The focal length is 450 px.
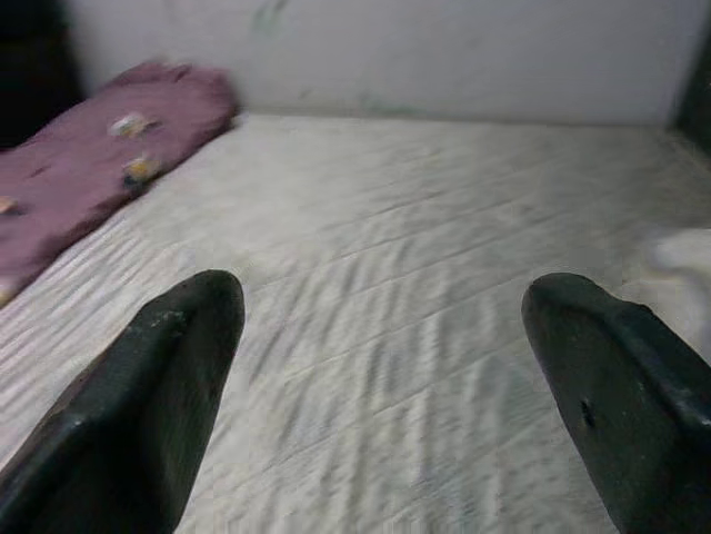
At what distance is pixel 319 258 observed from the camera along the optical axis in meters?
0.75

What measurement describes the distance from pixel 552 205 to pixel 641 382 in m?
0.89

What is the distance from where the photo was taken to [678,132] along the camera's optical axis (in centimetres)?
112.2

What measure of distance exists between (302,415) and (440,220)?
472 mm

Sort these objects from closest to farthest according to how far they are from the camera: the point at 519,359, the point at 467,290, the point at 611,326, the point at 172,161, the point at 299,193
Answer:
1. the point at 611,326
2. the point at 519,359
3. the point at 467,290
4. the point at 299,193
5. the point at 172,161

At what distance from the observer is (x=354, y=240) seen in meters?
0.79

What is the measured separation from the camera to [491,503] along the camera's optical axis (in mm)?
410

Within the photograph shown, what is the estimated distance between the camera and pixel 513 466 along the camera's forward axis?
0.44 meters

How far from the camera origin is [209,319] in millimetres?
81

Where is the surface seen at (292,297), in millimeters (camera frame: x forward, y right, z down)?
(664, -95, 47)

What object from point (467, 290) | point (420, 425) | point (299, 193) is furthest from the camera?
point (299, 193)

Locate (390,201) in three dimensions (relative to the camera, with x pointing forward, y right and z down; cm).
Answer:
(90.2, 6.6, -12.6)

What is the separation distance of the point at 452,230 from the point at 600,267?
24.3 cm

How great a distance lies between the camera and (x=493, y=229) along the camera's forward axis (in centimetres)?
80.5

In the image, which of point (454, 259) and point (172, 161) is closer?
point (454, 259)

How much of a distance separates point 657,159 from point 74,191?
1.28 meters

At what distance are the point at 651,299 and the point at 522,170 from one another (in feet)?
1.50

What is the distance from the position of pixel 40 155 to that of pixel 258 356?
3.068ft

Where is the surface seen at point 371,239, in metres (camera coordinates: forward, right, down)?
(0.788, 0.025, -0.045)

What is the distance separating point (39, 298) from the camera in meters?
0.69

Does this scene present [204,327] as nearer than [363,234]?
Yes

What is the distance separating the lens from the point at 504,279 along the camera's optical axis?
685 mm

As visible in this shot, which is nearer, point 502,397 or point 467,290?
point 502,397
